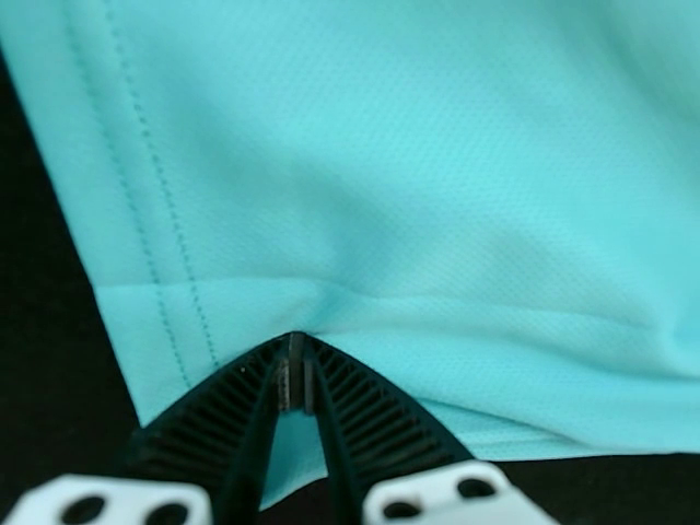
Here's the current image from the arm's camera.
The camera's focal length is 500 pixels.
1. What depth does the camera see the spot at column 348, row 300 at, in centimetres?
12.6 centimetres.
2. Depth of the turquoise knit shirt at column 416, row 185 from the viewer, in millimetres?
114 millimetres.
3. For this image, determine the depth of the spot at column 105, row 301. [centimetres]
11.9 centimetres.
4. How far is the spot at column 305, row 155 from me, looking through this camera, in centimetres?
11.0 centimetres.
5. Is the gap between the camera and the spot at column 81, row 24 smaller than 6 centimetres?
Nope.
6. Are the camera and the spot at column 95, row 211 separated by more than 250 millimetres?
Nope.
